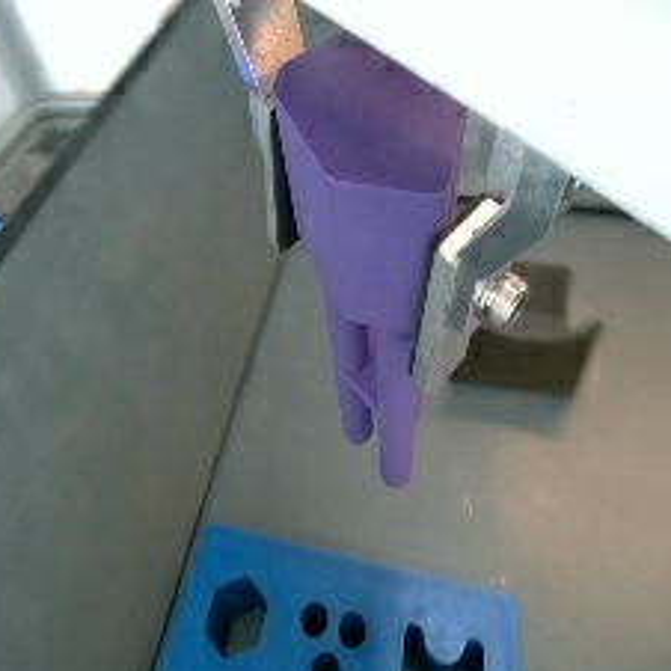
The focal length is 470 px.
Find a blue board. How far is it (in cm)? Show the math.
Location: (271, 642)
Endpoints: (167, 642), (518, 642)
Apparent size = 518 - 167 = 351 px
True size ≈ 23.4 cm
Depth = focal length · true size / apparent size = 470 · 23.4 / 351 = 31.3 cm
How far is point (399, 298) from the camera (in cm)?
14.1
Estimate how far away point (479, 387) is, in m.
0.461
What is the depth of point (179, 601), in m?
0.380
